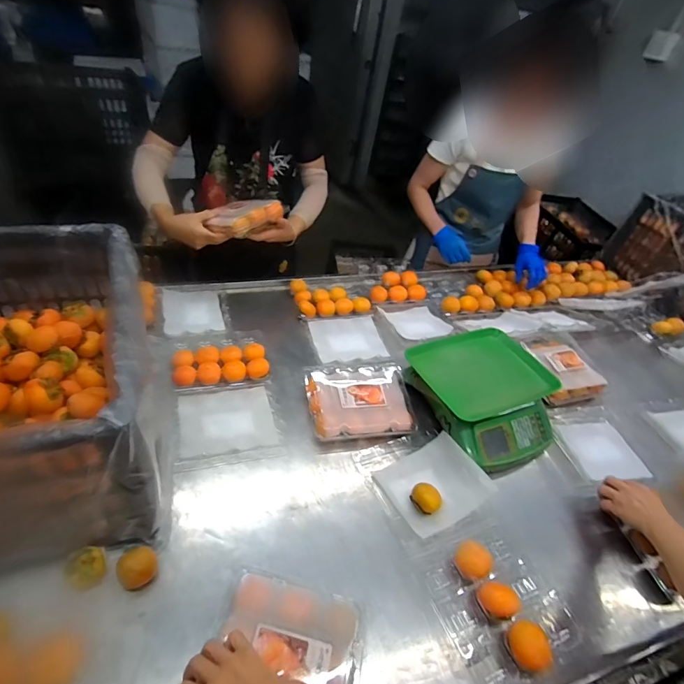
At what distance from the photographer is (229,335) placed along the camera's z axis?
0.981 metres

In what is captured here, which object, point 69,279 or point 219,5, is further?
point 219,5

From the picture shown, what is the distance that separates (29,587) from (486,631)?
0.648m

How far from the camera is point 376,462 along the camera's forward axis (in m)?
0.786

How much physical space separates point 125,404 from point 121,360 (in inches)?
3.15

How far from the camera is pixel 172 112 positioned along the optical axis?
1.071m

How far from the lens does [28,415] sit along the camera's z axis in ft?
1.966

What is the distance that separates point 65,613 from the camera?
18.07 inches

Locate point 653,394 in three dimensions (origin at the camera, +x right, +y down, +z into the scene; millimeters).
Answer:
(811, 146, 1098)

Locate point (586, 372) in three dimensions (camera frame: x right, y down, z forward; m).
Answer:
(0.613, 0.085, 1.050)

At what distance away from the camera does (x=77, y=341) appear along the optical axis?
2.410ft

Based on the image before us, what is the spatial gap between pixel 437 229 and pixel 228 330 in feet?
2.554

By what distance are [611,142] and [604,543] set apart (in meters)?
1.920

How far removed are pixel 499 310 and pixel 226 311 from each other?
837 millimetres

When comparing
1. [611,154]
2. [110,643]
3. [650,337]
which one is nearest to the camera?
[110,643]

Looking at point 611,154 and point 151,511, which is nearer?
point 151,511

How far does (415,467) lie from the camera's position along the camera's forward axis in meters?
0.783

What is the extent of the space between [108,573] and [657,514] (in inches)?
33.99

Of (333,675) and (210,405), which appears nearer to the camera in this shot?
(333,675)

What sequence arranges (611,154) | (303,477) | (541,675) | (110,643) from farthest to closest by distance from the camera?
1. (611,154)
2. (303,477)
3. (541,675)
4. (110,643)

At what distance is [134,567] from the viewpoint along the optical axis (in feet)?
1.653

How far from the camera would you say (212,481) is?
697 millimetres

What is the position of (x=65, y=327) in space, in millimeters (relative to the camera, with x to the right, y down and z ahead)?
(-530, -25, 719)
